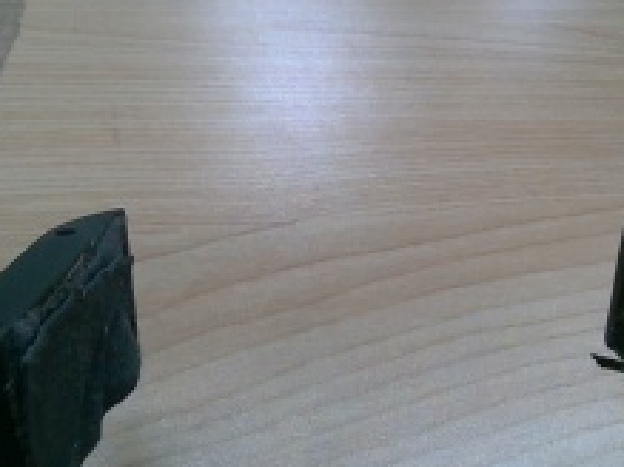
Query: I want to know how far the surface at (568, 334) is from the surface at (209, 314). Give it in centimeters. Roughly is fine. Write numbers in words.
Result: Eight centimetres.
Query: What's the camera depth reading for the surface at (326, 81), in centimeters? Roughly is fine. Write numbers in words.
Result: Twenty centimetres.
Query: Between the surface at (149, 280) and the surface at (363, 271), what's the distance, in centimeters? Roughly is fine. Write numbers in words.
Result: Five centimetres.
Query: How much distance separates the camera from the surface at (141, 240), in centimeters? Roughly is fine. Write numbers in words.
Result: Fifteen centimetres.
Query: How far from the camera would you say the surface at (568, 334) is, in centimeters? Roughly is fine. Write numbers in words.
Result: Fifteen centimetres.
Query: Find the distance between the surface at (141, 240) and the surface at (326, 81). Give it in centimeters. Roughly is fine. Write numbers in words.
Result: Nine centimetres.
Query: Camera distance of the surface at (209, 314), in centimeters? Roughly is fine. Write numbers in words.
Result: Fourteen centimetres.
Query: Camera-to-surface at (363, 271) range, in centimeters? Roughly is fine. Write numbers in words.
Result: Fifteen centimetres.
